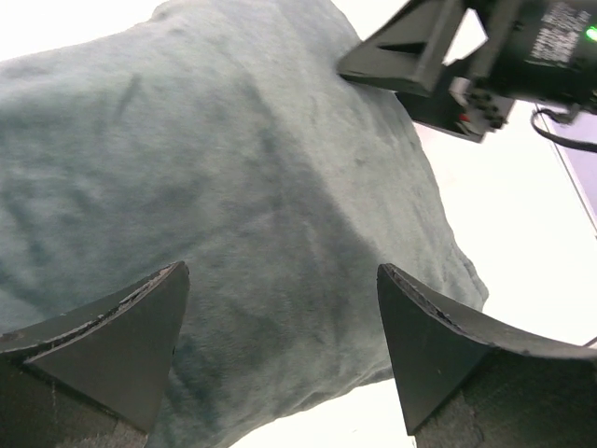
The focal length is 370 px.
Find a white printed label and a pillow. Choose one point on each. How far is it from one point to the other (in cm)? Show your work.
White printed label: at (564, 22), depth ≈ 18.1 cm
Pillow: at (201, 137), depth ≈ 19.1 cm
Gap across the image ≈ 19.4 cm
Depth gap = 19.1 - 18.1 = 1.0 cm
Total distance = √(gap across the image² + depth gap²) = √(19.4² + 1.0²) = 19.4 cm
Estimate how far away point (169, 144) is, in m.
0.187
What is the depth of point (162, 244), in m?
0.179
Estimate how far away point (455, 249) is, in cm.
27.4
